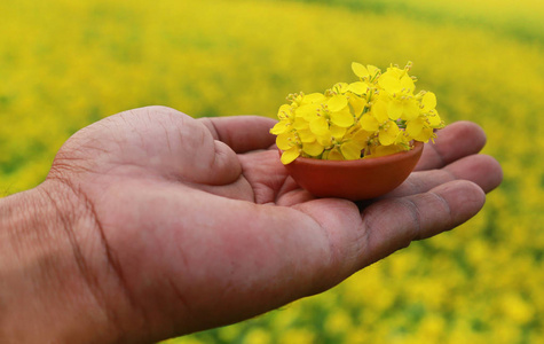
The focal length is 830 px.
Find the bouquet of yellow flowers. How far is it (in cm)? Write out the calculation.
Pixel: (357, 117)
Opposite edges: (273, 133), (435, 101)
Span in pixels = √((435 - 273)² + (133 - 101)²) = 165 px
Actual span ≈ 6.1 cm
Distance = focal length · actual span / span in pixels = 830 · 6.1 / 165 = 30.7 cm
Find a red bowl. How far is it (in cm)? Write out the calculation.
Pixel: (354, 174)
Opposite edges: (296, 180), (415, 166)
Span in pixels = √((415 - 296)² + (180 - 166)²) = 120 px
Actual span ≈ 4.4 cm
Distance = focal length · actual span / span in pixels = 830 · 4.4 / 120 = 30.4 cm
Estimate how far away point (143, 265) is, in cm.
26.6
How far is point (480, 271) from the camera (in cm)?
43.8
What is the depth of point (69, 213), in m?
0.28
